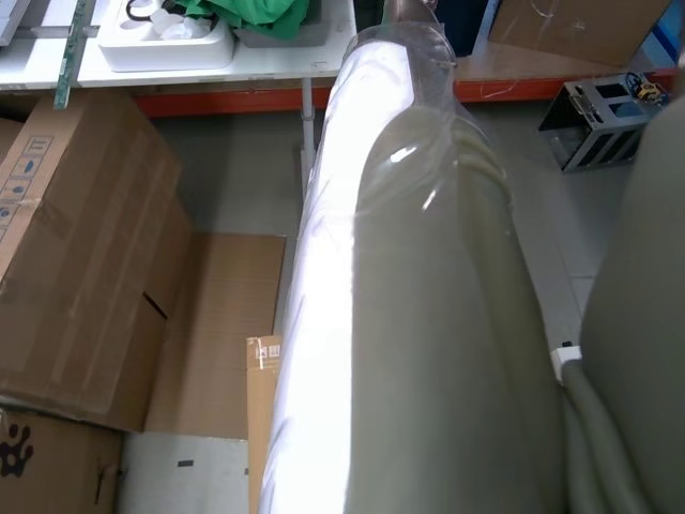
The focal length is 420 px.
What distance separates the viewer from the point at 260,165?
1.551 meters

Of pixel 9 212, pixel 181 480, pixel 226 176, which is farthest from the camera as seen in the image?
pixel 226 176

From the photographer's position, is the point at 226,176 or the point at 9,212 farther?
the point at 226,176

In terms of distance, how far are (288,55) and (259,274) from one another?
0.755m

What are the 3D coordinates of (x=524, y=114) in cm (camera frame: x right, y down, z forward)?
(71.7, -57.1, 167.4)

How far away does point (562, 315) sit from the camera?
1307mm

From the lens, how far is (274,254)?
1.369m

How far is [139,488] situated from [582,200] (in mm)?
1649

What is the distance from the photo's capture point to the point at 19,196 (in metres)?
0.662

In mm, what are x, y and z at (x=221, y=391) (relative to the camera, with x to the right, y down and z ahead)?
(-347, 375, 1172)

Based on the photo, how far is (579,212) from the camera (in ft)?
4.842

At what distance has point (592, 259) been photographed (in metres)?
1.395

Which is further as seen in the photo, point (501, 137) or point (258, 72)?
point (501, 137)

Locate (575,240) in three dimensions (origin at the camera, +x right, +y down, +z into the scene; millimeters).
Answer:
(783, -56, 1427)

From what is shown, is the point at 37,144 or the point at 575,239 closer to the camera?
the point at 37,144

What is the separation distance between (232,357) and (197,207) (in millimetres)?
560

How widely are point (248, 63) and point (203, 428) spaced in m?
0.923

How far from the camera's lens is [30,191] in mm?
668

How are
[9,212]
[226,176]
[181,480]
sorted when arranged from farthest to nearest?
[226,176] > [181,480] > [9,212]

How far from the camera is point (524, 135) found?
1.628 m

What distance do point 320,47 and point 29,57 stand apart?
1.581ft

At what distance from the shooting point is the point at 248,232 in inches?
55.85

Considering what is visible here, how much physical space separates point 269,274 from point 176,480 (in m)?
0.613
